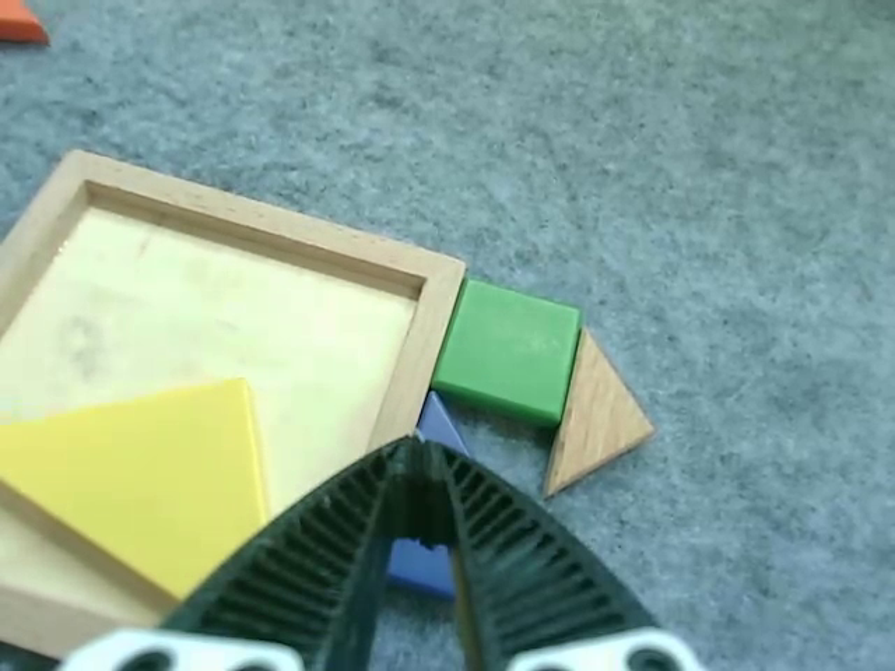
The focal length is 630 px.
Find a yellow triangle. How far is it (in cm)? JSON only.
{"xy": [154, 467], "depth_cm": 15.0}
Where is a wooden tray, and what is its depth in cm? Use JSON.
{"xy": [445, 301], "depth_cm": 17.8}
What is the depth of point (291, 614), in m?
0.081
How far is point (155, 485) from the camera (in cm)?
14.8
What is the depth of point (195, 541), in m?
0.144
